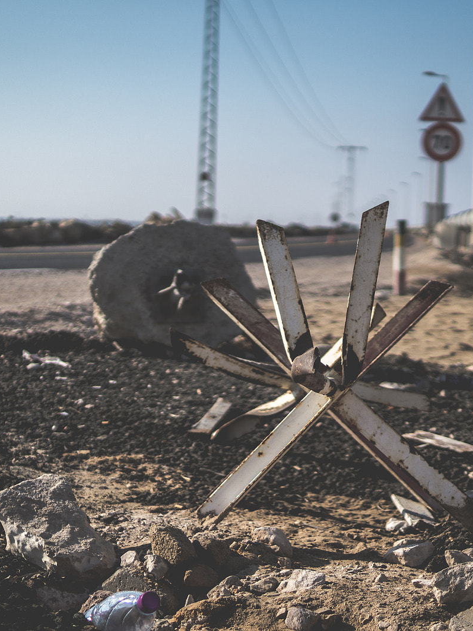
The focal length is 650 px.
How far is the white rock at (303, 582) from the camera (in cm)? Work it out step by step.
Edge pixels: (277, 587), (325, 580)
True size ~ 16.3 cm
Size in pixels = sqrt((325 - 277)**2 + (587 - 580)**2) = 49 px
Depth = focal length * true size / size in pixels = 650 * 16.3 / 49 = 216.2 cm
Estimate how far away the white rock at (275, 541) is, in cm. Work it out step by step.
Edge pixels: (253, 530), (292, 553)
True size ~ 17.7 cm
Size in pixels = sqrt((292 - 253)**2 + (553 - 530)**2) = 45 px
Depth = focal length * true size / size in pixels = 650 * 17.7 / 45 = 255.7 cm
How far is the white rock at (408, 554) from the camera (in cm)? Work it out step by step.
Edge pixels: (388, 550), (431, 556)
True size ~ 16.5 cm
Size in pixels = sqrt((431 - 388)**2 + (556 - 550)**2) = 43 px
Depth = focal length * true size / size in pixels = 650 * 16.5 / 43 = 249.4 cm
